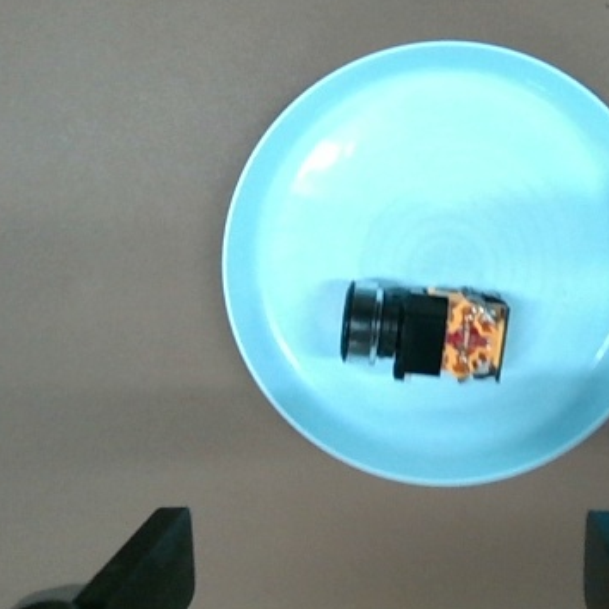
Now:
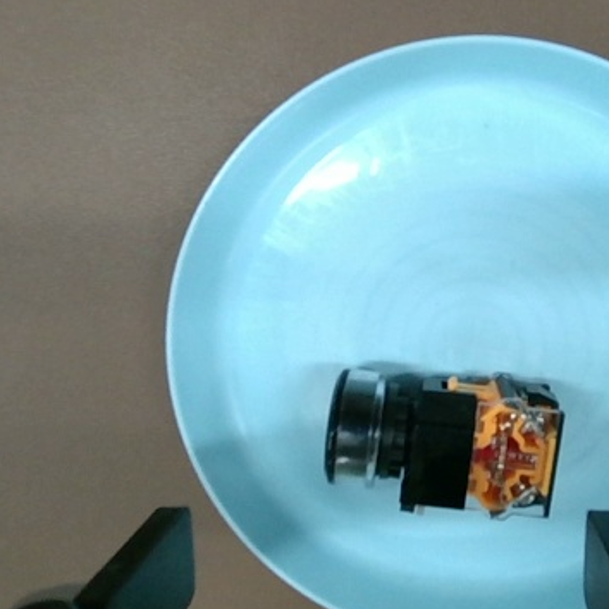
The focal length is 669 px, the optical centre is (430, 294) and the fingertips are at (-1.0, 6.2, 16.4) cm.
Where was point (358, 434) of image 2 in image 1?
[364, 324]
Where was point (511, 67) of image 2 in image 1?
[474, 64]
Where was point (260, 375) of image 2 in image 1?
[289, 289]
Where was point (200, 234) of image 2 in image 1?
[247, 183]
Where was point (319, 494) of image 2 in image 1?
[335, 369]
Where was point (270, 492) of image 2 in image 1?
[297, 372]
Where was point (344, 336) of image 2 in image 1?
[351, 259]
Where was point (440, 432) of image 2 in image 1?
[422, 321]
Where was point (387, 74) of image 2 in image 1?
[385, 68]
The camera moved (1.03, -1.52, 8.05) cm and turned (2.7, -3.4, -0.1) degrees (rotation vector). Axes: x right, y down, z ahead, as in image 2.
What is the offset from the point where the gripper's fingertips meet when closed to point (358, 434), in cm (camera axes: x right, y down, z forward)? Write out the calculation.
Same point in image 1: (364, 324)
Lens distortion: small
With the camera's turn undone = (364, 324) rotated by (-2.7, 3.4, 0.1) degrees = (404, 355)
Parallax in y = 355 - 434 = -79 px
Pixels from centre = 355 - 294 = 61 px
Depth = (focal length * move down - pixels from centre * move ahead) / parallax = (669 * (-1.52) - 61 * 8.05) / (-79) = (-1016.88 - 491.05) / (-79) = -1507.93 / (-79) = 19.1 cm
Right of the camera = (x - centre x) * depth / focal length = (358 - 430) * 19.1 / 669 = -2.1 cm
Down from the camera = (y - centre y) * depth / focal length = (434 - 294) * 19.1 / 669 = 4.0 cm
Offset = (right, down, depth) - fingertips = (-2.1, 4.0, 19.1) - (-1.0, 6.2, 16.4) = (-1.1, -2.2, 2.7) cm
Between the fingers? no
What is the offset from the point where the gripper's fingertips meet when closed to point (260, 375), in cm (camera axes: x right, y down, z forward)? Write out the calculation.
Same point in image 1: (289, 289)
Lens distortion: small
With the camera's turn undone = (289, 289) rotated by (-2.7, 3.4, 0.1) degrees = (330, 320)
Parallax in x = 330 - 260 = 70 px
Pixels from centre = 330 - 430 = -100 px
Depth = (focal length * move right - pixels from centre * move ahead) / parallax = (669 * 1.03 - (-100) * 8.05) / 70 = (689.07 - (-805)) / 70 = 1494.07 / 70 = 21.3 cm
Right of the camera = (x - centre x) * depth / focal length = (260 - 430) * 21.3 / 669 = -5.4 cm
Down from the camera = (y - centre y) * depth / focal length = (375 - 294) * 21.3 / 669 = 2.6 cm
Offset = (right, down, depth) - fingertips = (-5.4, 2.6, 21.3) - (-1.0, 6.2, 16.4) = (-4.4, -3.6, 4.9) cm
Between the fingers? no
